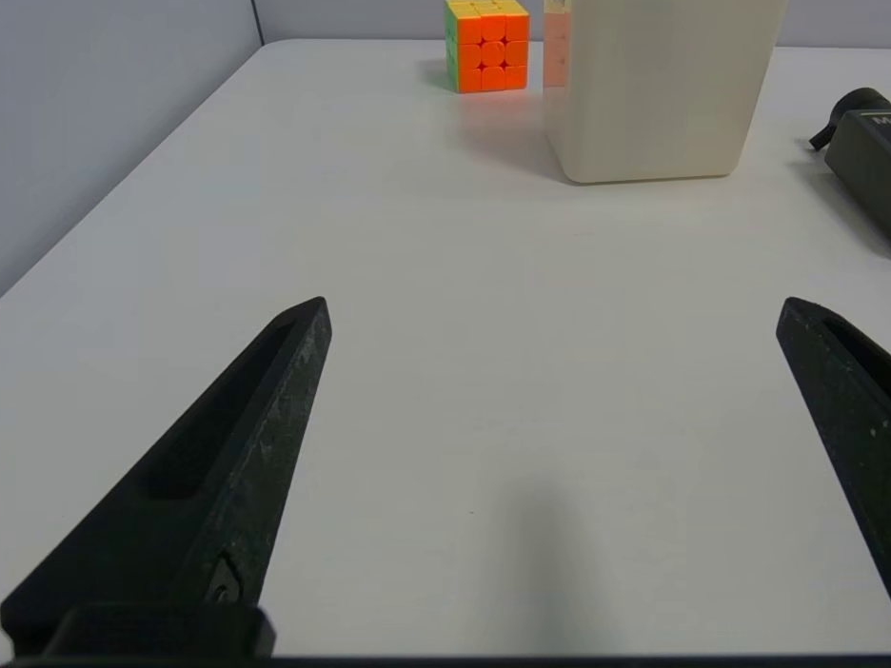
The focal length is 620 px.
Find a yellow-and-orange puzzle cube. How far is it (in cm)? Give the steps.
Location: (485, 19)
Edges: (447, 45), (528, 42)
Span in the image = sqrt((528 - 447)^2 + (45 - 42)^2) = 81 px
True span ≈ 6.2 cm
Depth = focal length * true span / span in the image = 620 * 6.2 / 81 = 47.5 cm
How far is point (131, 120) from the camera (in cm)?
40.2
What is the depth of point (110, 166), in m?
0.385
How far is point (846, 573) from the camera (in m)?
0.190
